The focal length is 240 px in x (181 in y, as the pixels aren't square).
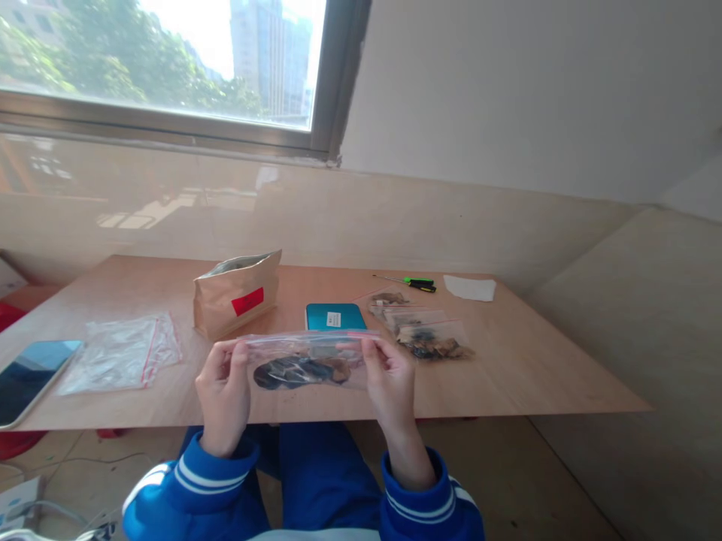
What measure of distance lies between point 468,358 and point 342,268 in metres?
0.458

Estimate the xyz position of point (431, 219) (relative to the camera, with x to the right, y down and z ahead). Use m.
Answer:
(0.187, -0.186, 0.700)

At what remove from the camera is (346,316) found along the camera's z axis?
55.3cm

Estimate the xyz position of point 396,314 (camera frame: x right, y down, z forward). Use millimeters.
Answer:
(80, 142, 588)

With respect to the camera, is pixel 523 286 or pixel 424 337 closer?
pixel 424 337

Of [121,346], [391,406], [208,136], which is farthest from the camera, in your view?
[208,136]

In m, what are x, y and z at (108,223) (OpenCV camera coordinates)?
(-2.067, -0.510, 1.691)

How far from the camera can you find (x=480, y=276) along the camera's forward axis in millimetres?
913

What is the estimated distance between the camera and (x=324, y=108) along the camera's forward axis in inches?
18.58

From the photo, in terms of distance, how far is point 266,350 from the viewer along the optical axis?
27.3 centimetres

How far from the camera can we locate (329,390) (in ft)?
1.373

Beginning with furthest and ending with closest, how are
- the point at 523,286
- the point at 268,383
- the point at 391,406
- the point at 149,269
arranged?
the point at 523,286 > the point at 149,269 > the point at 268,383 > the point at 391,406

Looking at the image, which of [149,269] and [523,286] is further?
[523,286]

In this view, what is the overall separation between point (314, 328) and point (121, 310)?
43.3 centimetres

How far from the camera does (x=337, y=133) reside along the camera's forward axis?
1.663 ft

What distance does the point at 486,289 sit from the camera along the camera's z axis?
817mm

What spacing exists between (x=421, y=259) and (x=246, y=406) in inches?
27.47

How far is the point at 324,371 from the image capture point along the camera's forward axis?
272mm

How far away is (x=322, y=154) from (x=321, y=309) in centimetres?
46.7

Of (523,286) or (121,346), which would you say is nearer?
(121,346)

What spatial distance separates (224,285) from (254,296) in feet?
0.277

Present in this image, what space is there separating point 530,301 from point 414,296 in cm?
59.7

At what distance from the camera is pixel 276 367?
0.263 meters
